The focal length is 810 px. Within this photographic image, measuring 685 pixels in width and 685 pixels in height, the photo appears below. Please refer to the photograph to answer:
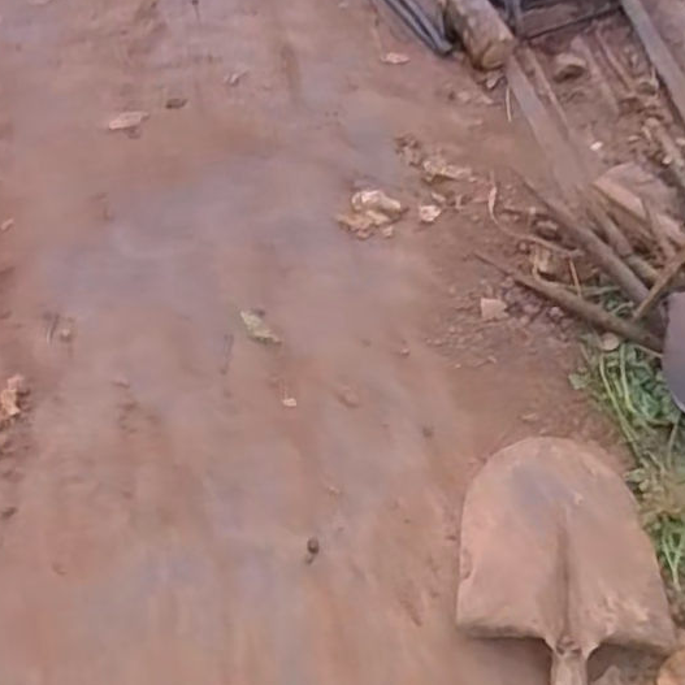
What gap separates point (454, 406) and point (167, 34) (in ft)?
3.406

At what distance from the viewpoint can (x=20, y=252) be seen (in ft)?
4.410

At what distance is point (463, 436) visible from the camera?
41.24 inches

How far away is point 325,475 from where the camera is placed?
1.020 m

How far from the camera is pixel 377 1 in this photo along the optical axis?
1.732m

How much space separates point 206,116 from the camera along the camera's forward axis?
4.802 feet

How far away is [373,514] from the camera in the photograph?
97.6cm

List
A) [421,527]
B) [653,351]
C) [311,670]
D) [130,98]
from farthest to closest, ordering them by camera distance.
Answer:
1. [130,98]
2. [653,351]
3. [421,527]
4. [311,670]

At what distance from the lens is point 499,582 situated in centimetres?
87.8

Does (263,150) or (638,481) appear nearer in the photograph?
(638,481)

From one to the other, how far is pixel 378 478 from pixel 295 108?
30.01 inches

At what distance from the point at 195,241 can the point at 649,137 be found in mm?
800

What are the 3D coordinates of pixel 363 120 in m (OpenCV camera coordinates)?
(0.038, -0.398, 1.466)

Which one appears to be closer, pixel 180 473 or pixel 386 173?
pixel 180 473

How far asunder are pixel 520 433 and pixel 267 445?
33.2 cm

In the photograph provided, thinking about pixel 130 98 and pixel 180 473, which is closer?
pixel 180 473

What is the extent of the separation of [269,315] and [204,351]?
107mm

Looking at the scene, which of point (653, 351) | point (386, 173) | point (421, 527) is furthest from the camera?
point (386, 173)

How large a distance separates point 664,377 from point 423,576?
0.425 meters

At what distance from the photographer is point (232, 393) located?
1102mm

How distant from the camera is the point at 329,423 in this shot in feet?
3.512

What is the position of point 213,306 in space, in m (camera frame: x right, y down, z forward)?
(-0.187, -0.053, 1.179)

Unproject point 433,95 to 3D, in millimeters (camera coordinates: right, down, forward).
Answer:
(169, -457, 1515)
